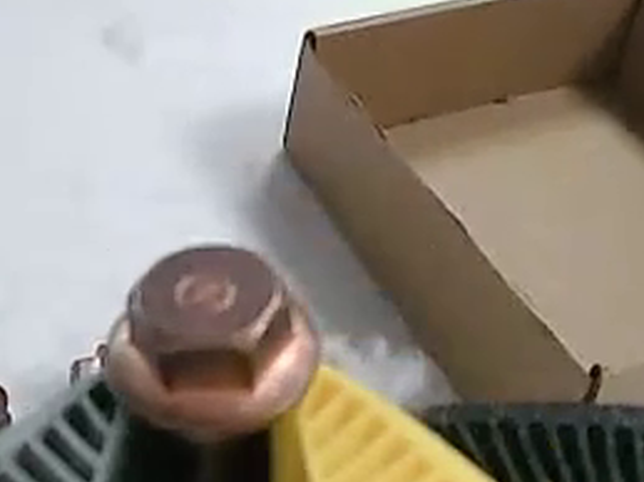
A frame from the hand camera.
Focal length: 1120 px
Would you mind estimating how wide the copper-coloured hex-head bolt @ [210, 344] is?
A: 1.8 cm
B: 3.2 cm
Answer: A: 1.8 cm
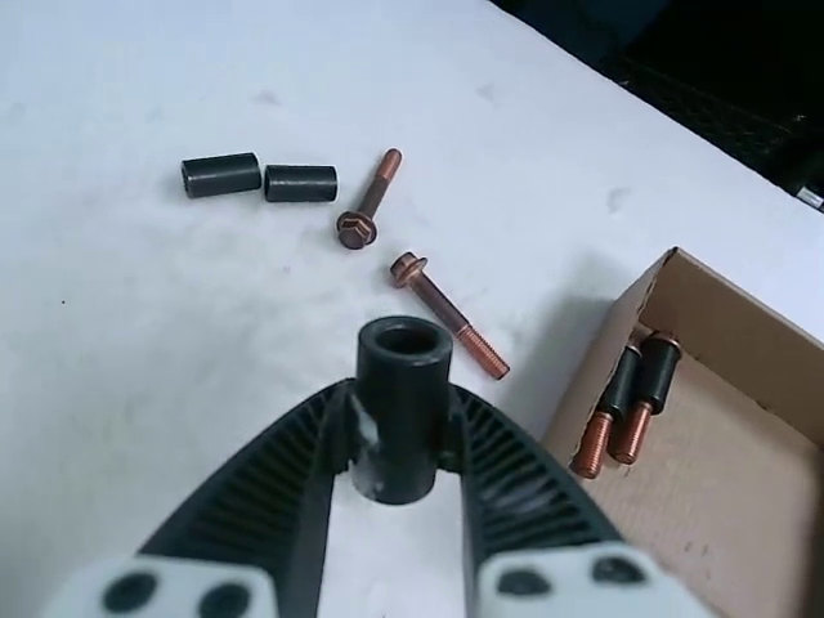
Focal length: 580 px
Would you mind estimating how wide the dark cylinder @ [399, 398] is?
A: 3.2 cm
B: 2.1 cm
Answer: B: 2.1 cm
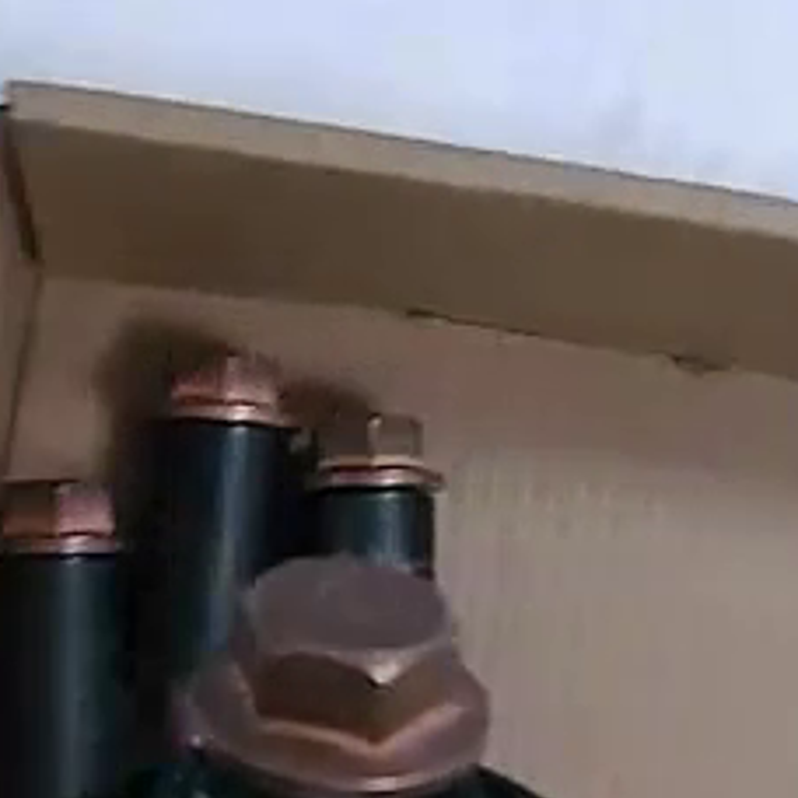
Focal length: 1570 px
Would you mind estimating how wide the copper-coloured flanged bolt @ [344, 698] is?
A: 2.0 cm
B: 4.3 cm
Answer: A: 2.0 cm
